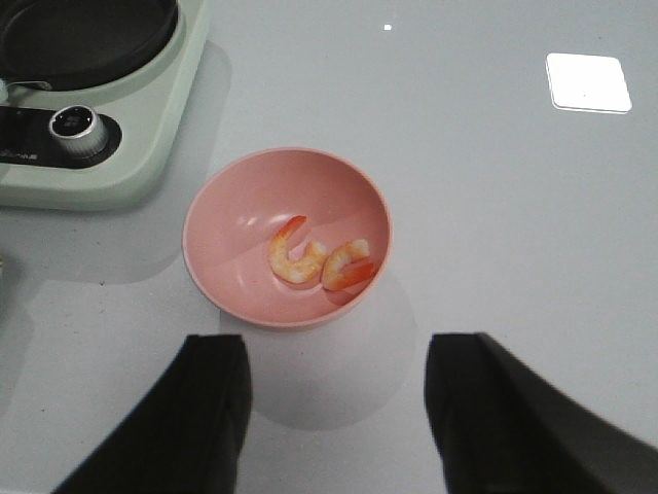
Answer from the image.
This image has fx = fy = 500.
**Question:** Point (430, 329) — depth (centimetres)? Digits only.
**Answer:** 35.6

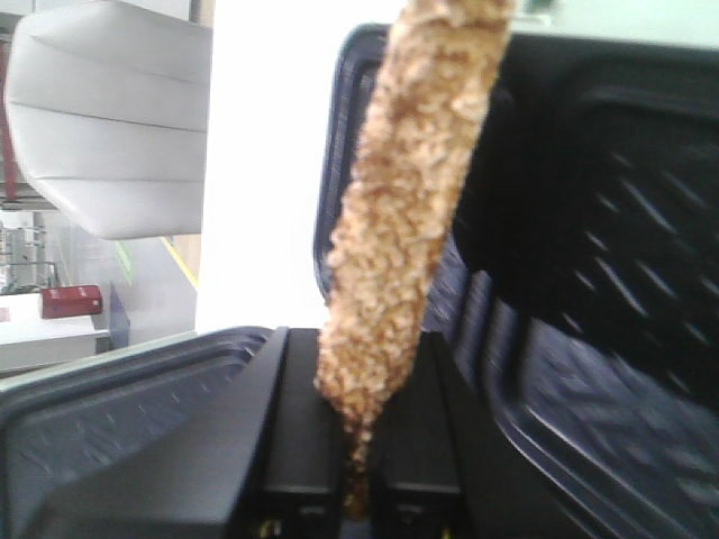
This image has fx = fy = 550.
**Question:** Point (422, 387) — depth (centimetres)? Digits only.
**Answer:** 9.4

